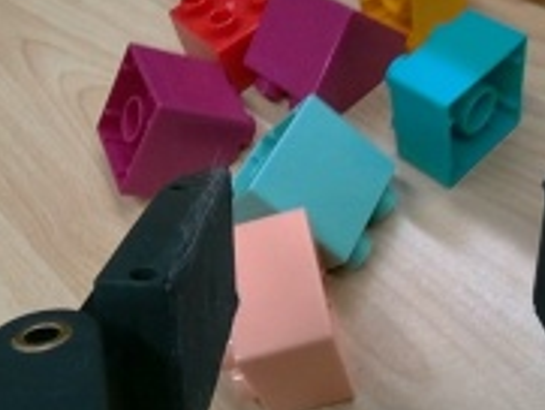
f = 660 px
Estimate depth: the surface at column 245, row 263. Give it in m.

Maybe 0.133m.

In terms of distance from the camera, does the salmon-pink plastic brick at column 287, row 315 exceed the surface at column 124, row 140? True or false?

false

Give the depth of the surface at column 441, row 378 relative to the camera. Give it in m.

Around 0.142m.

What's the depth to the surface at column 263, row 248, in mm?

Depth: 134mm.

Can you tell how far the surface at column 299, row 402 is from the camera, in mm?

141mm, roughly.

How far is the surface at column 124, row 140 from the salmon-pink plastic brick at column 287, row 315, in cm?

Close to 9.6cm.

